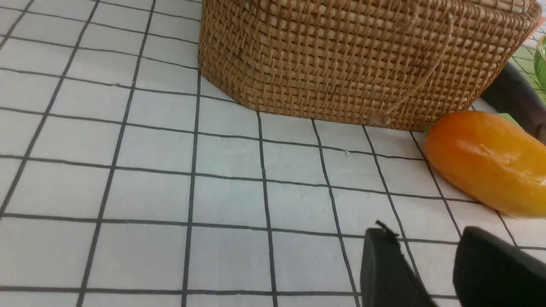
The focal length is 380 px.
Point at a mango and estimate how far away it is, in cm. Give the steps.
Location: (486, 162)
Endpoints: (471, 197), (518, 124)
Size in pixels = √((518 − 471)² + (197 − 124)²) = 87 px
Physical size ≈ 6.6 cm
Depth = focal length × physical size / size in pixels = 380 × 6.6 / 87 = 28.8 cm
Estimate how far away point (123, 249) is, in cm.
21.2
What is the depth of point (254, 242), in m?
0.237
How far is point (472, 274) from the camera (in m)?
0.104
